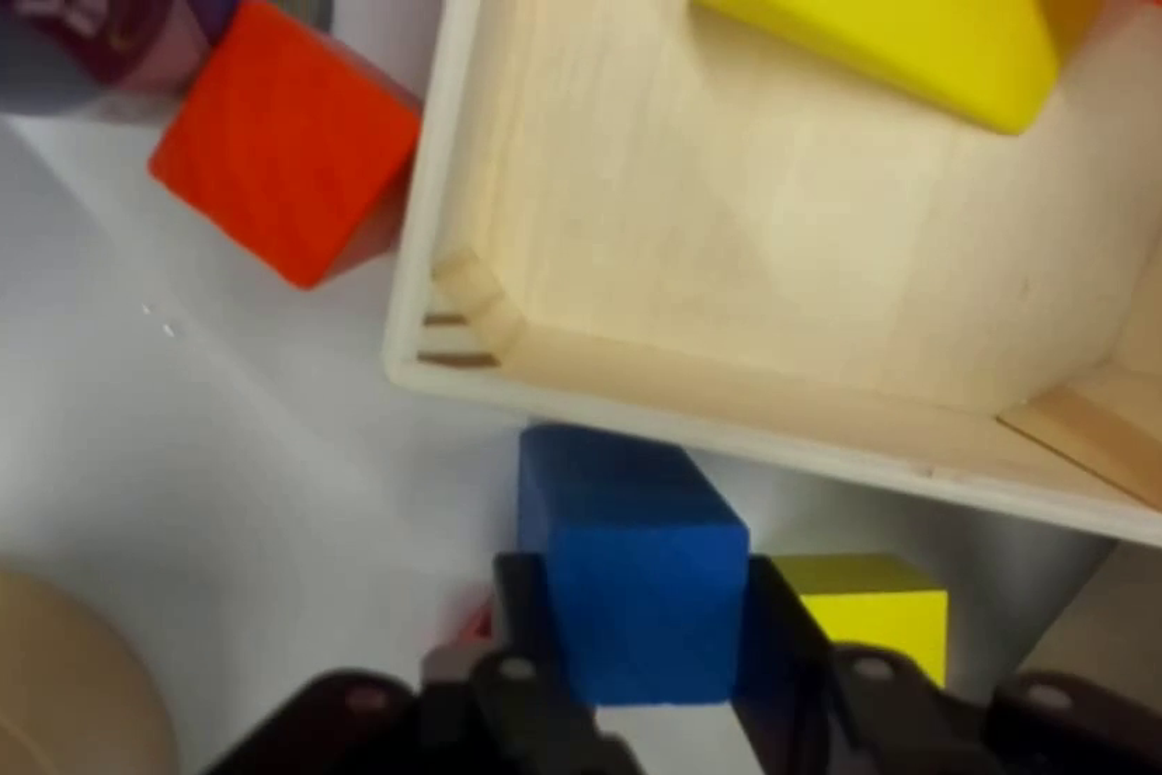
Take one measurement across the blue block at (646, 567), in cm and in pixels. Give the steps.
True size ≈ 3.0 cm
Edge pixels: (543, 567), (748, 567)
Size in the image = 748 - 543 = 205 px
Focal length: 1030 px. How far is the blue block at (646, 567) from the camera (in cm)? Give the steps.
Depth = focal length * true size / size in the image = 1030 * 3.0 / 205 = 15.1 cm
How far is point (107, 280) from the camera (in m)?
0.203
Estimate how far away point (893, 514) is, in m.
0.205
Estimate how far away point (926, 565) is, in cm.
20.8
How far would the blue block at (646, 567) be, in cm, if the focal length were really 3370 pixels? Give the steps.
Depth = focal length * true size / size in the image = 3370 * 3.0 / 205 = 49.3 cm
